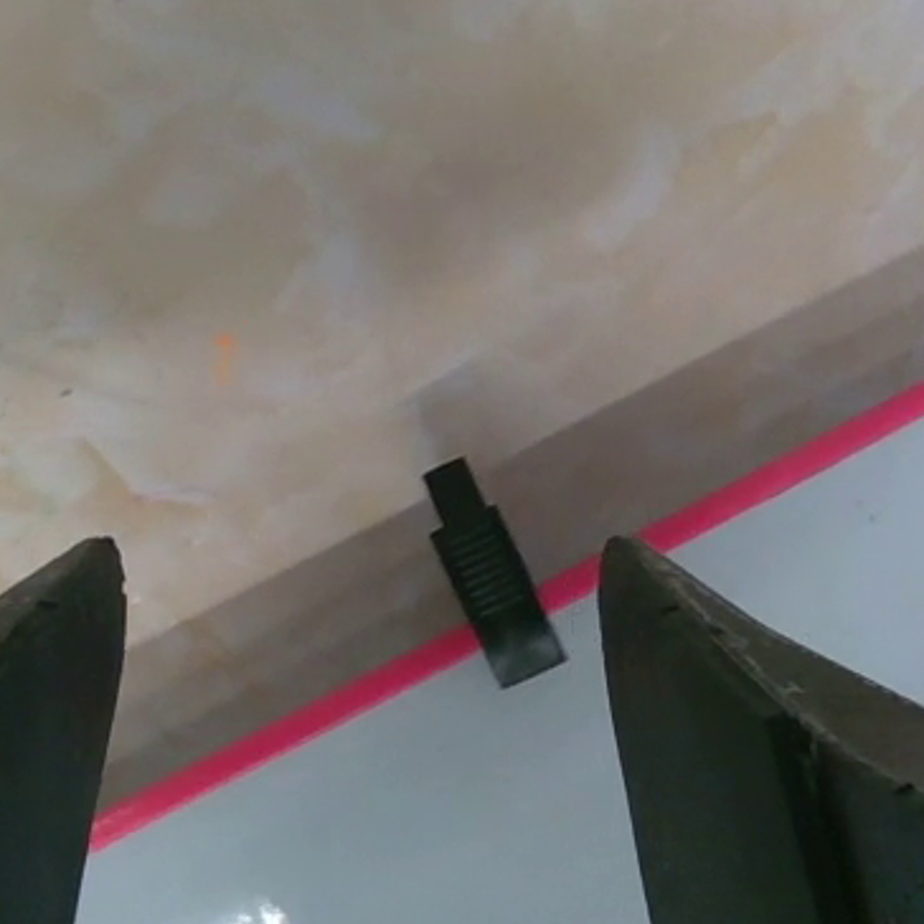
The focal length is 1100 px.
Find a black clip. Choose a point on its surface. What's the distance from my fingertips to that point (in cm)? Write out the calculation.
Where the fingertips would meet: at (362, 566), depth ≈ 14.9 cm
Black clip: at (483, 564), depth ≈ 19.5 cm
Forward = object depth − fingertip depth = 19.5 − 14.9 = 4.6 cm
Right of the fingertips ≈ 2.0 cm
Down from the fingertips ≈ 0.6 cm
Distance = √(forward² + right² + down²) = √(4.6² + 2.0² + 0.6²) = 5.1 cm
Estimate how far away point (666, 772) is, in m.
0.11
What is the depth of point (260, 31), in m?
0.17
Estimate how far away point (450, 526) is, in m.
0.20
